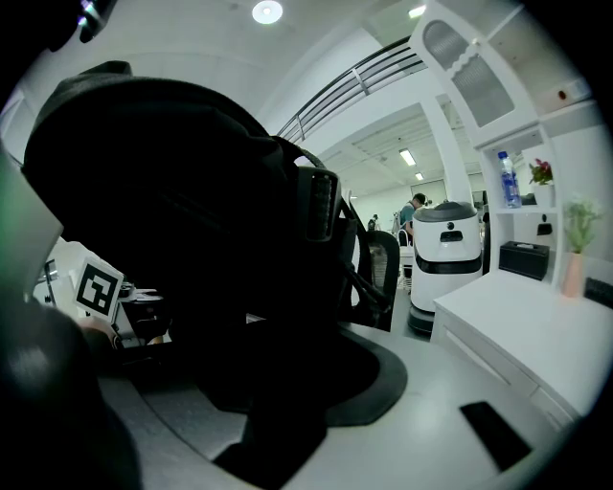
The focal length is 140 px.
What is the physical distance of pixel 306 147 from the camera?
2481mm

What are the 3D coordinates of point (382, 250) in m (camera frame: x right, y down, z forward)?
(0.250, 0.000, 0.421)

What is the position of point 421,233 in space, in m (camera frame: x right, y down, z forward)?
(0.908, -0.124, 0.920)

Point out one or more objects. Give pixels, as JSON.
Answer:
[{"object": "water bottle", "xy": [509, 179]}]

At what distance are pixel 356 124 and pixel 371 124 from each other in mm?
215

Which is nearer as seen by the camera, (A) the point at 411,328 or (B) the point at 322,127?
(A) the point at 411,328

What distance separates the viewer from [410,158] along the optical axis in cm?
257.2

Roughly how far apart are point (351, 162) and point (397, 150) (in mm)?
1131

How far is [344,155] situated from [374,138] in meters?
0.748

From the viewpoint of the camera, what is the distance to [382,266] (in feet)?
1.376

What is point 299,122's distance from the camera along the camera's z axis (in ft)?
8.400

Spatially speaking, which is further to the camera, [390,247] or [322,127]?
[322,127]

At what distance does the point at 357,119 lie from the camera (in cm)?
164.8

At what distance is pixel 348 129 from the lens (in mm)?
1815

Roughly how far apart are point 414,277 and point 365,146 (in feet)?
9.564

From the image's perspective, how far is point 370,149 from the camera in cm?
268.5

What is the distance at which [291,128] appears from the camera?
280.7cm
